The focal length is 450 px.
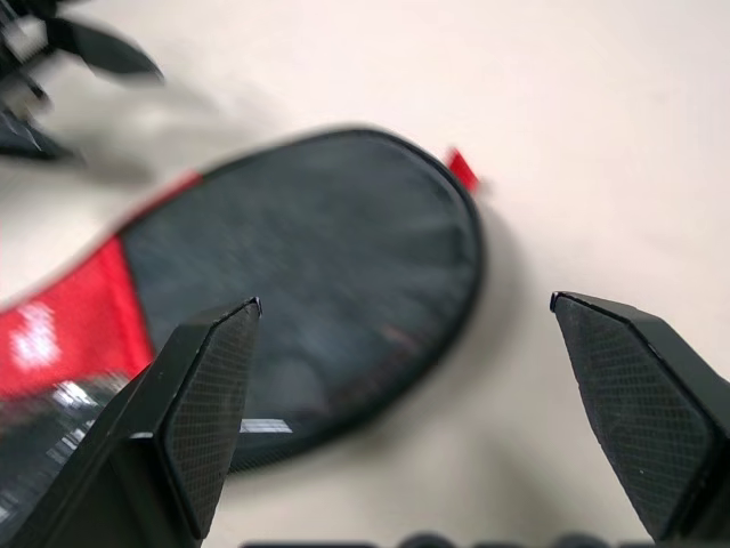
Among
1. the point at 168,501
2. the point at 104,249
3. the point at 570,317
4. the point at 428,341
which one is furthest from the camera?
the point at 104,249

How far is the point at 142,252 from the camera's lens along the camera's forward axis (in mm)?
225

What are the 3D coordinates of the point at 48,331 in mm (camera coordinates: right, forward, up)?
(-138, 198, -25)

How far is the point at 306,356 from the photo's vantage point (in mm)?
165

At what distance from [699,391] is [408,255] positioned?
13.0 cm

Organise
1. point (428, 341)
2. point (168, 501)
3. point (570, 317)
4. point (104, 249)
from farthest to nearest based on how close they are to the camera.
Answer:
point (104, 249)
point (428, 341)
point (570, 317)
point (168, 501)

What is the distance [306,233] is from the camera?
8.17 inches

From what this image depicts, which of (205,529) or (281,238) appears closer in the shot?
(205,529)

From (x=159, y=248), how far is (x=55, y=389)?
7.8cm

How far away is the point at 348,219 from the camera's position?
0.679ft

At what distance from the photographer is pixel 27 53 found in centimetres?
25.4

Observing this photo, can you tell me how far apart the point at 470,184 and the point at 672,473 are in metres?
0.177

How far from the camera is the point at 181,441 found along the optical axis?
63 mm

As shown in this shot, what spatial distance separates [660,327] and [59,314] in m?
0.226

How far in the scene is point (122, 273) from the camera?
21.6 cm

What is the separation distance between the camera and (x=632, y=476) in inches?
2.90

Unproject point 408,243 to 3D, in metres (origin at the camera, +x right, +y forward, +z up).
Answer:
(0.021, 0.191, 0.013)

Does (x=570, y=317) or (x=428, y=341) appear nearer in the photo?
(x=570, y=317)

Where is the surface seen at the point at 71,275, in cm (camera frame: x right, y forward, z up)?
(-13.9, 21.5, 0.0)

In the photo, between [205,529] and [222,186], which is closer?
[205,529]

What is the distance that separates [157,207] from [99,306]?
0.221ft

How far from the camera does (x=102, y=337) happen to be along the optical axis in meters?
0.195

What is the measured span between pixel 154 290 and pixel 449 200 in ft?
0.464
